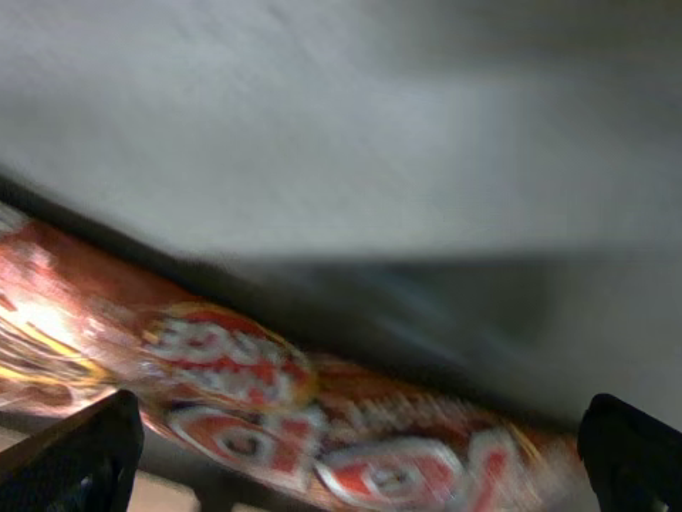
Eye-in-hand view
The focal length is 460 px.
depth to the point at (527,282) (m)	0.092
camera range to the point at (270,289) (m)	0.099
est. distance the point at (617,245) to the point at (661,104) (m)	0.026
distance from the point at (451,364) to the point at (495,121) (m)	0.060
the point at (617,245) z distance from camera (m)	0.084
